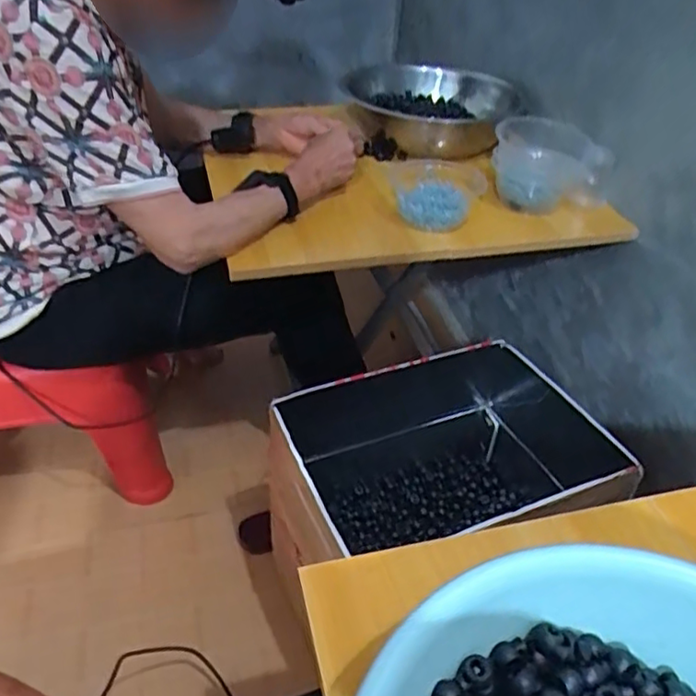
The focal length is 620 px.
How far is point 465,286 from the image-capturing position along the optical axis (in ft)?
4.547

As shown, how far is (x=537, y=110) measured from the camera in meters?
1.037

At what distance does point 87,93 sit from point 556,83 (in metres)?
0.718

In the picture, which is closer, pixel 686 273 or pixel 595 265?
pixel 686 273

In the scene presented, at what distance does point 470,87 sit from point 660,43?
1.214 ft

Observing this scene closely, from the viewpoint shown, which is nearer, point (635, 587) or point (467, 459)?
point (635, 587)

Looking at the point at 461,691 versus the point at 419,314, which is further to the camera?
the point at 419,314

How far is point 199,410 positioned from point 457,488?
0.585m

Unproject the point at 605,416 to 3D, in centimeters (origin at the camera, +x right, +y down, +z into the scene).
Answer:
(42.7, 11.4, 102.1)

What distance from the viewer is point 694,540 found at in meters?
0.488

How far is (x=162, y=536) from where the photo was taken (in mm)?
1042

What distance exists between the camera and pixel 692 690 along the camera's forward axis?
1.211 feet

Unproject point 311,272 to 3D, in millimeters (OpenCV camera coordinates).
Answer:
(-48, -99, 808)

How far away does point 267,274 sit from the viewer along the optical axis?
0.781 metres

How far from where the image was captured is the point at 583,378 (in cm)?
107.3

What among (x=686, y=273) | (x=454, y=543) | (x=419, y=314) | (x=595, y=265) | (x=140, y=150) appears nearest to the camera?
(x=454, y=543)

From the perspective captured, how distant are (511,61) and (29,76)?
0.958m

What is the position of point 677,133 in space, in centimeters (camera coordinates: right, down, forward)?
(45.3, -29.6, 84.7)

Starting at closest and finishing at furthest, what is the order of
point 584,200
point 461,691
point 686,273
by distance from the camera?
point 461,691 → point 686,273 → point 584,200

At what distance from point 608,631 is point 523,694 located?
0.247 ft

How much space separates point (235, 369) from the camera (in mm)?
1348

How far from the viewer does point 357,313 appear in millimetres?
1065

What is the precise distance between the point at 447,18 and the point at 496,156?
0.521 meters
